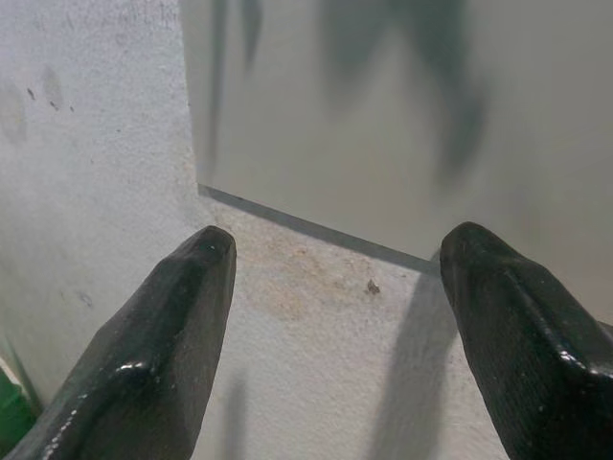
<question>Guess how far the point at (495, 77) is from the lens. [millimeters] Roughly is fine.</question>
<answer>90 mm</answer>
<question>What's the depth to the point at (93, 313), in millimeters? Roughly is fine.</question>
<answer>358 mm</answer>
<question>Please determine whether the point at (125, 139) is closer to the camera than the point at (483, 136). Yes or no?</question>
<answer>No</answer>
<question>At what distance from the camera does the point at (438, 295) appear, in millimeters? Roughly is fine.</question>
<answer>122 mm</answer>
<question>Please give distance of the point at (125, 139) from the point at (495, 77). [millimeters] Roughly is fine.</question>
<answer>186 mm</answer>
